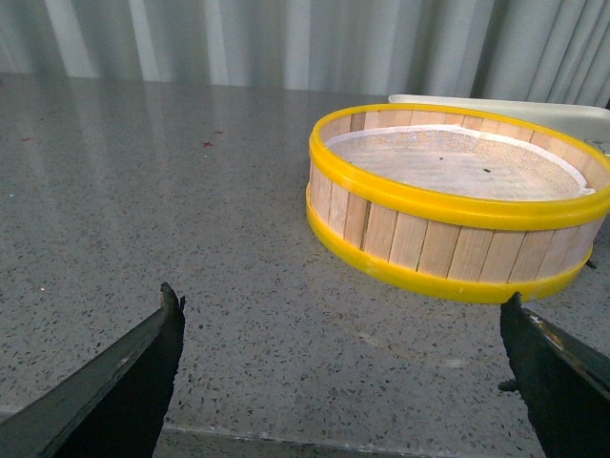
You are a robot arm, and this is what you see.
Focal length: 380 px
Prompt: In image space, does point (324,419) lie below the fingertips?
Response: yes

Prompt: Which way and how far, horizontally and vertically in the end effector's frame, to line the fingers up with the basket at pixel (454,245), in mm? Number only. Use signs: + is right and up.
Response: 74, -41

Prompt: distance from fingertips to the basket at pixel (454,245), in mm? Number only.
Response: 132

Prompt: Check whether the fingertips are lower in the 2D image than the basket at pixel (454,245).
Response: yes

